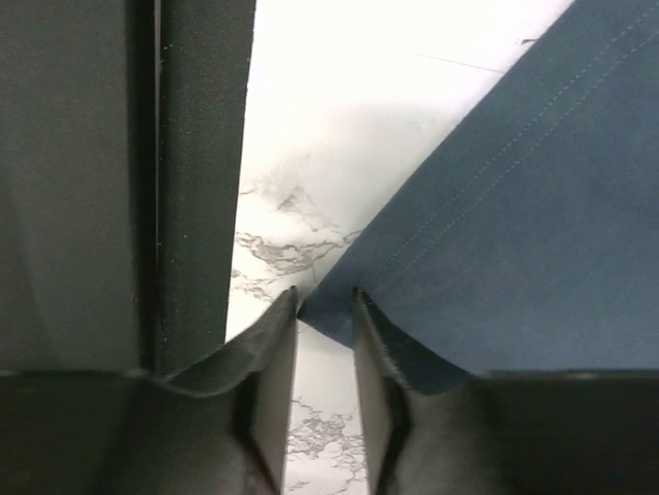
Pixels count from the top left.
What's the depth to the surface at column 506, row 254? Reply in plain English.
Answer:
The camera's distance to the surface at column 506, row 254 comes out to 14.2 cm.
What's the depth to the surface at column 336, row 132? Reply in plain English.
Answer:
The camera's distance to the surface at column 336, row 132 comes out to 12.5 cm.
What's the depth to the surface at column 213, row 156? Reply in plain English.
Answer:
The camera's distance to the surface at column 213, row 156 comes out to 12.9 cm.
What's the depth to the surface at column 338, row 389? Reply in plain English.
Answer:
The camera's distance to the surface at column 338, row 389 comes out to 17.6 cm.
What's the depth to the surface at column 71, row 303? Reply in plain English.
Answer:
The camera's distance to the surface at column 71, row 303 comes out to 15.3 cm.
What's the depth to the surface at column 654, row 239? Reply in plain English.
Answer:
The camera's distance to the surface at column 654, row 239 comes out to 13.9 cm.
